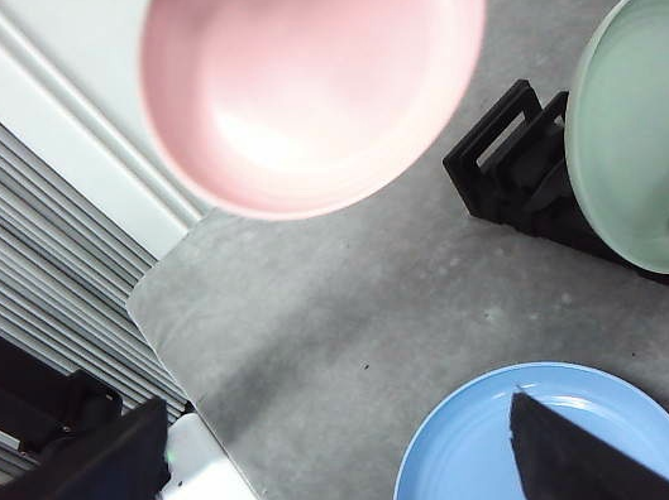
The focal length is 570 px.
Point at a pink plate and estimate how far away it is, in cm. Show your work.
Location: (296, 90)
Endpoints: (144, 97), (459, 97)
Size in the image = 459 - 144 = 315 px
Real size: about 16.9 cm
Distance = focal length * real size / size in the image = 570 * 16.9 / 315 = 30.6 cm
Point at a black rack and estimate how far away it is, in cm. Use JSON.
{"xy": [519, 187], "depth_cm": 53.5}
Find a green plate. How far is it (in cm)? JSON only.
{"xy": [650, 107], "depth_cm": 39.8}
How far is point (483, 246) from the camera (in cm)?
56.1
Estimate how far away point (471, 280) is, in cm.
54.3
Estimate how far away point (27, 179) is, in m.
1.39
